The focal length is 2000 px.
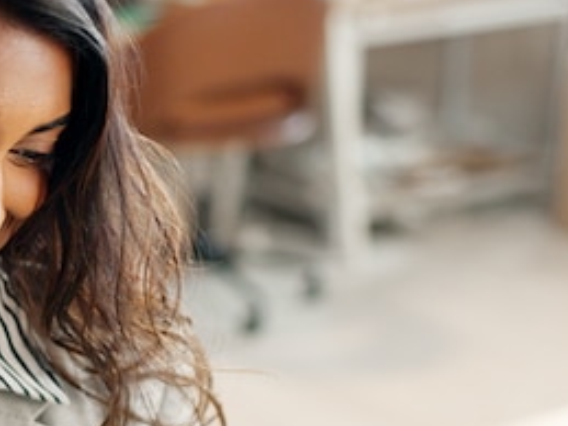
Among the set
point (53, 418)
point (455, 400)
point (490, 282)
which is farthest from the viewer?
point (490, 282)

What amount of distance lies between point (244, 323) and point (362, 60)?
4.99 feet

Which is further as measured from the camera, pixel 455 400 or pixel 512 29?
pixel 512 29

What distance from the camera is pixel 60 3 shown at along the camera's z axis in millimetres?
1357

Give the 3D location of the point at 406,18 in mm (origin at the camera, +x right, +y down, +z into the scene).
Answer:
(321, -515, 5475)

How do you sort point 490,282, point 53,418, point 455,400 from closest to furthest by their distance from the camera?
point 53,418 < point 455,400 < point 490,282

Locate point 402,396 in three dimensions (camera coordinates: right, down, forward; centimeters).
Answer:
(26, 40, 447)

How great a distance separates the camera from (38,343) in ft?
5.10

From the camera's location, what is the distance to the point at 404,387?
4526mm

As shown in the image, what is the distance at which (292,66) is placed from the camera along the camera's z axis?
472cm

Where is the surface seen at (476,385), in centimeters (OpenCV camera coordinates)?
(43, 38, 454)

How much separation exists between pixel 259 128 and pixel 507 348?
0.77 meters

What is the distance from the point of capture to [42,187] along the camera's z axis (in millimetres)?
1416

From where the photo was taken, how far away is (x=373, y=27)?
5.35 meters

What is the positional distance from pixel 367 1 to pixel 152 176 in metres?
3.65

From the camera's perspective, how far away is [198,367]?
159 cm

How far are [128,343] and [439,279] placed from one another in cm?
374

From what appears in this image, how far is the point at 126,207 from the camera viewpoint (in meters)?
1.51

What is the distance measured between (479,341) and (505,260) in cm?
65

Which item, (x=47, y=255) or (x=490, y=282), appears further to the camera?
(x=490, y=282)

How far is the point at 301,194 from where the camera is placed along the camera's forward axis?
5.64 m

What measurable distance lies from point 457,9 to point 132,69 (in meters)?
3.96
